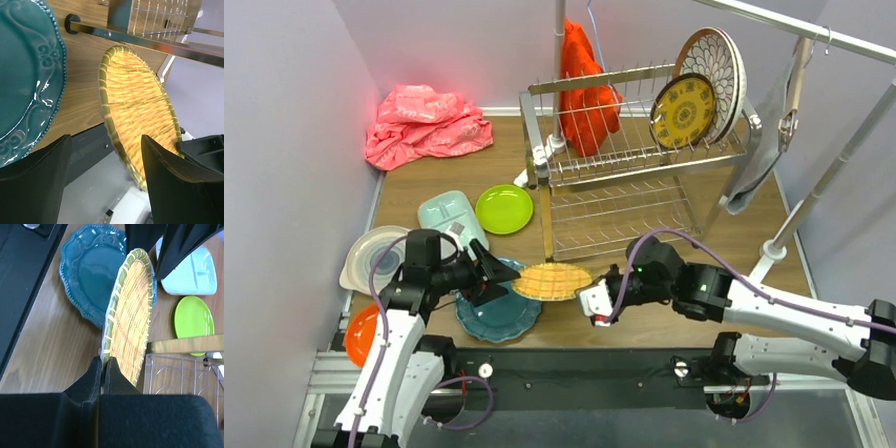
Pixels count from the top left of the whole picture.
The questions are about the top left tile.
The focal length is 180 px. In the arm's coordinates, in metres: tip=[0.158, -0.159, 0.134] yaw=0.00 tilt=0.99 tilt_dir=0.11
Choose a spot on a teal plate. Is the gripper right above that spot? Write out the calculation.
Teal plate: pixel (0, 79)
Going straight down, the gripper lands at: (16, 90)
Gap right in the image ~ -0.010 m
Gap up in the image ~ 0.020 m
Image right, in the arm's axes = (cos(yaw), sin(yaw)) = (cos(0.00), sin(0.00)) = (1.000, 0.000)
Image up, in the arm's axes = (-sin(yaw), cos(yaw)) = (0.000, 1.000)
Move = gap right * image right + gap up * image up = -0.010 * (1.000, 0.000) + 0.020 * (0.000, 1.000) = (-0.010, 0.020) m
Goal = tip + move = (0.158, -0.159) + (-0.010, 0.020) = (0.148, -0.139) m
Length of the move = sqrt((-0.010)**2 + 0.020**2) = 0.022 m
Lined up (within 0.02 m)? 0.022 >= 0.02, so no
